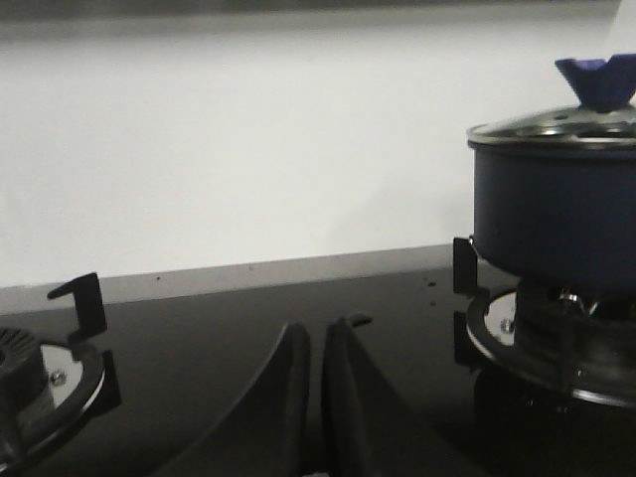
How much distance separates the camera from the blue knob? Reply in plain English. The distance from the camera to the blue knob is 31.1 centimetres.
i need the depth for pixel (66,134)
Reply in plain English. In this image, the depth of pixel (66,134) is roughly 52.4 centimetres.
Please estimate how far pixel (462,52) lies from pixel (72,28). Reply in plain English. The direct distance between pixel (462,52) and pixel (72,28) works out to 41.9 centimetres.
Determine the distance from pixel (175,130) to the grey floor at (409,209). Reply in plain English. There isn't a grey floor in this view.
